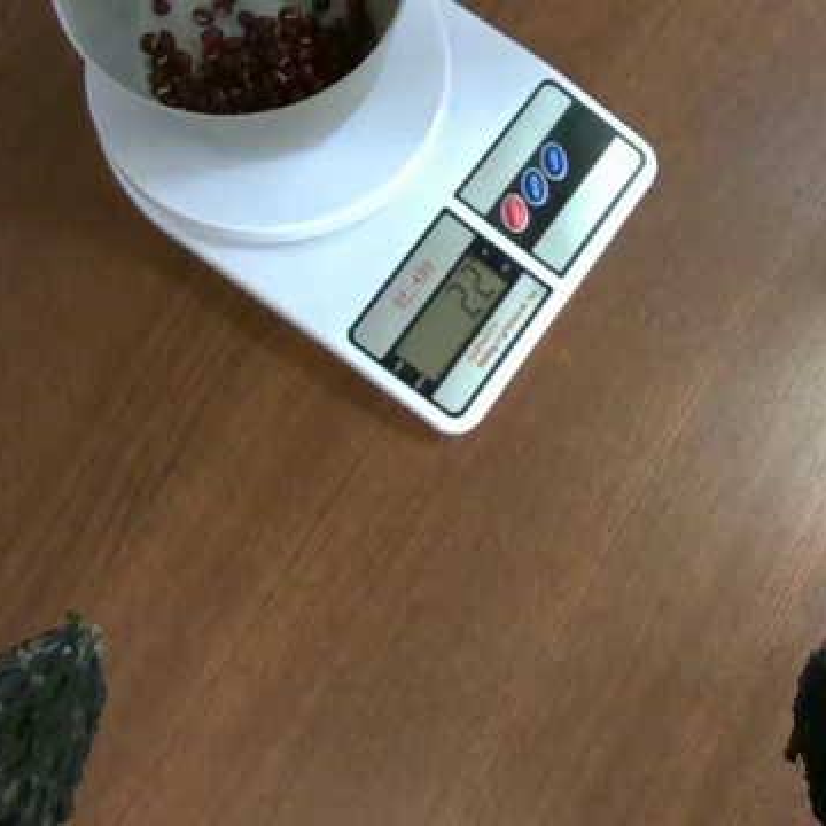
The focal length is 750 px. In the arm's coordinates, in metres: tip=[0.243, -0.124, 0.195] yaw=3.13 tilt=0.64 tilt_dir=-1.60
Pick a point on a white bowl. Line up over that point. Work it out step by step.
White bowl: at (331, 104)
Where the gripper would land: (452, 596)
Gap right in the image: about -0.043 m
Gap up in the image: about 0.165 m
Image right, in the arm's axes = (cos(yaw), sin(yaw)) = (cos(3.13), sin(3.13)) = (-1.000, 0.012)
Image up, in the arm's axes = (-sin(yaw), cos(yaw)) = (-0.012, -1.000)
Move = gap right * image right + gap up * image up = -0.043 * (-1.000, 0.012) + 0.165 * (-0.012, -1.000) = (0.041, -0.166) m
Target = tip + move = (0.243, -0.124) + (0.041, -0.166) = (0.284, -0.290) m
Distance to move = sqrt(0.041^2 + (-0.166)^2) = 0.171 m
Lined up before the move (within 0.02 m)? 0.171 >= 0.02, so no
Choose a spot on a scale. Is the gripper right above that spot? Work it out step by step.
Scale: at (411, 232)
Where the gripper would land: (452, 596)
Gap right in the image: about -0.018 m
Gap up in the image: about 0.143 m
Image right, in the arm's axes = (cos(yaw), sin(yaw)) = (cos(3.13), sin(3.13)) = (-1.000, 0.012)
Image up, in the arm's axes = (-sin(yaw), cos(yaw)) = (-0.012, -1.000)
Move = gap right * image right + gap up * image up = -0.018 * (-1.000, 0.012) + 0.143 * (-0.012, -1.000) = (0.016, -0.143) m
Target = tip + move = (0.243, -0.124) + (0.016, -0.143) = (0.259, -0.267) m
Distance to move = sqrt(0.016^2 + (-0.143)^2) = 0.144 m
Lined up (within 0.02 m)? 0.144 >= 0.02, so no
